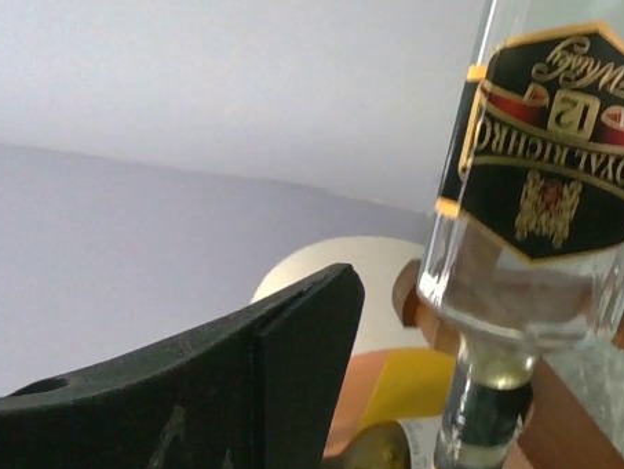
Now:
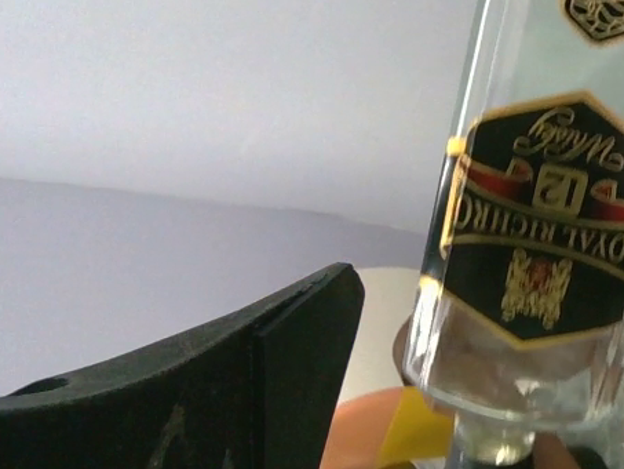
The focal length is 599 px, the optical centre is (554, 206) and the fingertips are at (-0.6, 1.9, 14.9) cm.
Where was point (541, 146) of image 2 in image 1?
[558, 72]
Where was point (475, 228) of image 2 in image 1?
[493, 150]
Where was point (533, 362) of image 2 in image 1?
[541, 280]
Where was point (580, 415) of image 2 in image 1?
[582, 334]
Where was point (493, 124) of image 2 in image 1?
[514, 51]
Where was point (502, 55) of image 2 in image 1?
out of view
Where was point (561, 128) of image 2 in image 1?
[577, 56]
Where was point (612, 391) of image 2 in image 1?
[614, 309]
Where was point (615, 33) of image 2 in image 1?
out of view
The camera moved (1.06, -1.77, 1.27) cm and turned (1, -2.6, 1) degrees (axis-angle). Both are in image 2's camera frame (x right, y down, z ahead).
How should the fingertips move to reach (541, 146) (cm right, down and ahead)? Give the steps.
Same point in image 1: (558, 72)
Lens distortion: small
With the camera's turn undone = (558, 72) rotated by (-1, 2.6, -1) degrees = (583, 82)
Shift in y = 82 - 146 = -64 px
Pixels from centre = 82 - 206 = -124 px
Depth = (focal length * move down - pixels from centre * move ahead) / shift = (599 * (-1.77) - (-124) * 1.27) / (-64) = (-1060.23 - (-157.48)) / (-64) = -902.75 / (-64) = 14.1 cm
Right of the camera = (x - centre x) * depth / focal length = (541 - 554) * 14.1 / 599 = -0.3 cm
Down from the camera = (y - centre y) * depth / focal length = (146 - 206) * 14.1 / 599 = -1.4 cm
Offset = (right, down, depth) - fingertips = (-0.3, -1.4, 14.1) - (-0.6, 1.9, 14.9) = (0.3, -3.3, -0.8) cm
Between the fingers? no
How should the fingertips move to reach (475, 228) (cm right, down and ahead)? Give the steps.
Same point in image 1: (493, 150)
Lens distortion: small
With the camera's turn undone = (493, 150) rotated by (-1, 2.6, -1) degrees = (520, 162)
Shift in y = 162 - 228 = -66 px
Pixels from centre = 162 - 206 = -44 px
Depth = (focal length * move down - pixels from centre * move ahead) / shift = (599 * (-1.77) - (-44) * 1.27) / (-66) = (-1060.23 - (-55.88)) / (-66) = -1004.35 / (-66) = 15.2 cm
Right of the camera = (x - centre x) * depth / focal length = (475 - 554) * 15.2 / 599 = -2.0 cm
Down from the camera = (y - centre y) * depth / focal length = (228 - 206) * 15.2 / 599 = 0.6 cm
Offset = (right, down, depth) - fingertips = (-2.0, 0.6, 15.2) - (-0.6, 1.9, 14.9) = (-1.4, -1.3, 0.3) cm
Between the fingers? maybe
